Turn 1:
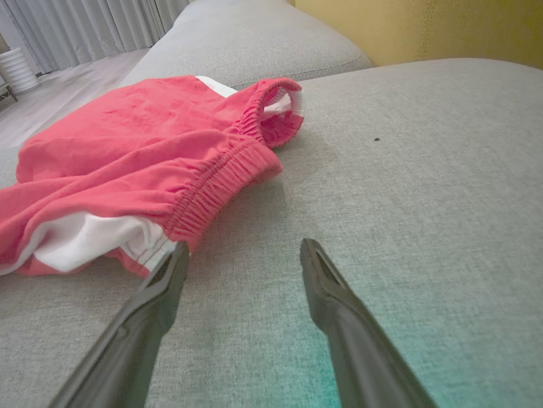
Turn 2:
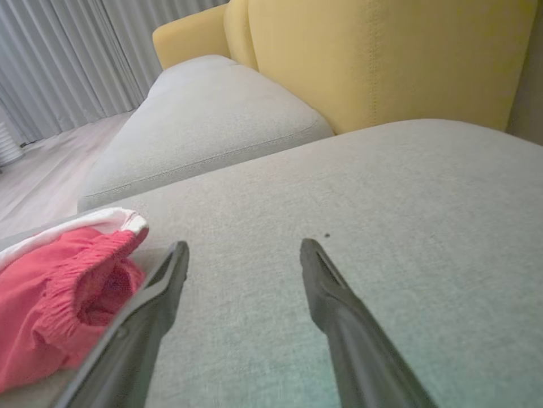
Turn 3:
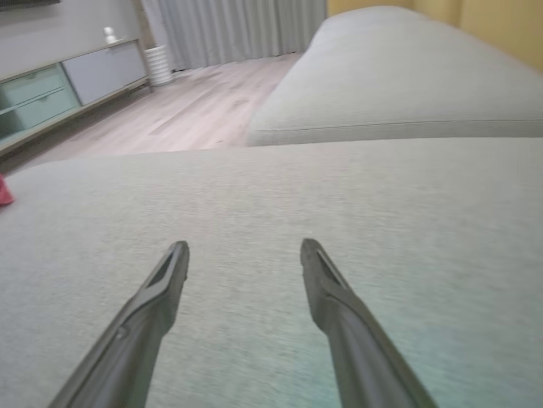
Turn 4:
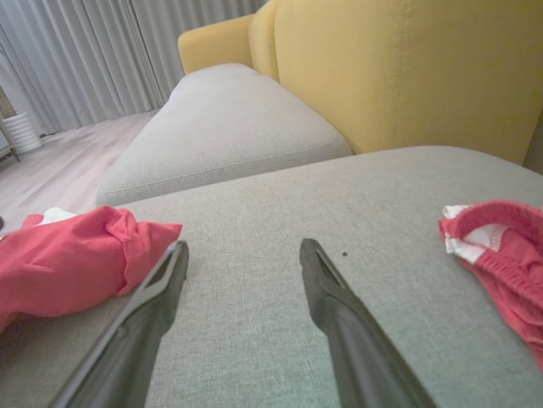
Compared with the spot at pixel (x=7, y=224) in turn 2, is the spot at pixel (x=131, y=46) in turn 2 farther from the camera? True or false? true
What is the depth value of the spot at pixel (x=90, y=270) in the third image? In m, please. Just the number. 0.196
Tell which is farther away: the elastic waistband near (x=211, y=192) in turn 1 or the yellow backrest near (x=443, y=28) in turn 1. yellow backrest
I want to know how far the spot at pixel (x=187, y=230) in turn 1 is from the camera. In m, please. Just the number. 0.121
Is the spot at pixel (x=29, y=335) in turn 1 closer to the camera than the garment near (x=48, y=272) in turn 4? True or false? true
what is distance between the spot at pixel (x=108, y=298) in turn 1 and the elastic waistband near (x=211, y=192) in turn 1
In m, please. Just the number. 0.077
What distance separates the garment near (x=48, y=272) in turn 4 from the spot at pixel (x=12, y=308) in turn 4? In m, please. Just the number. 0.031
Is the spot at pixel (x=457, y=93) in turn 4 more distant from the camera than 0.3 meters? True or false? true
